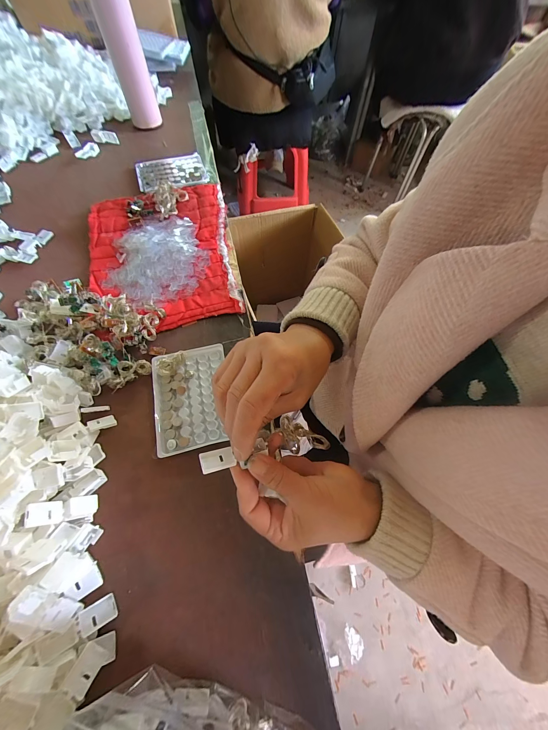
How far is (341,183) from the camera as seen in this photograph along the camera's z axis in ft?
5.661

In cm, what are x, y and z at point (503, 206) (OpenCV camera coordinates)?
(14.9, -10.3, 17.4)

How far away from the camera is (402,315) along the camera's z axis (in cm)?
20.0

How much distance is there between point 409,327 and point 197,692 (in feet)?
1.062

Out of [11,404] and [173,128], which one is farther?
[173,128]

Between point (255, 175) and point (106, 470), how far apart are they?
1.534 meters

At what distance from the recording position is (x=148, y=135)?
1.997ft

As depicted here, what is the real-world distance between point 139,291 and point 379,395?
1.190 ft

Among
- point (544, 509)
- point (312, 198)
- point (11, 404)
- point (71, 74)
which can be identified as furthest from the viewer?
point (312, 198)

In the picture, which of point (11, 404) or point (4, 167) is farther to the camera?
point (4, 167)

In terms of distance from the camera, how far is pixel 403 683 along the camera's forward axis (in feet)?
2.447

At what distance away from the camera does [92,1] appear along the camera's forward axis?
1.690ft

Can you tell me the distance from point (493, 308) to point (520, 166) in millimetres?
88

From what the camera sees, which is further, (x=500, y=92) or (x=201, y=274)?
(x=201, y=274)

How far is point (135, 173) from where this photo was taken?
1.797 ft

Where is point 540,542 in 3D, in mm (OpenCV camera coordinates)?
(155, 103, 156)

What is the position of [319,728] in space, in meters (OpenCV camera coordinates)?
(0.037, 0.297, 0.219)

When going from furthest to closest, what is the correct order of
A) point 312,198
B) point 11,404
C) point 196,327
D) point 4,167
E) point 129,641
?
point 312,198 → point 4,167 → point 196,327 → point 11,404 → point 129,641

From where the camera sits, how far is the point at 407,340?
0.193 m

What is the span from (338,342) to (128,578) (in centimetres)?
30.6

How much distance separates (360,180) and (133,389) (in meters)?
1.931

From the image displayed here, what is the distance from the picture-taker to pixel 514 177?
164mm

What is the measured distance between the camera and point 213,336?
379 millimetres
